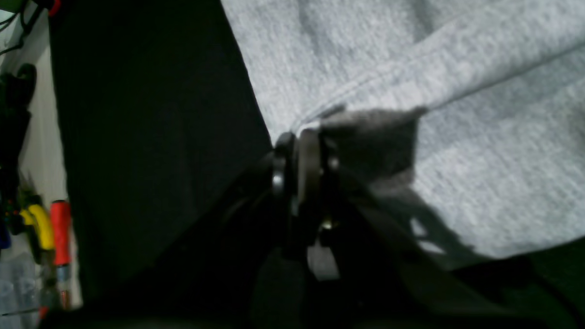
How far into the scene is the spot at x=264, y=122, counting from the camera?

Roughly 18.2 cm.

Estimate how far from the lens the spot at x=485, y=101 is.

11.2 cm from the camera.

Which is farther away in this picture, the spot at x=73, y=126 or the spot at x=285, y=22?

It's the spot at x=73, y=126.

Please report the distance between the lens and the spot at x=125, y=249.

It's roughly 26.6 cm from the lens.

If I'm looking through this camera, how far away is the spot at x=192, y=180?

21.8 cm, roughly.

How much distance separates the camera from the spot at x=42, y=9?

Approximately 45.5 cm.

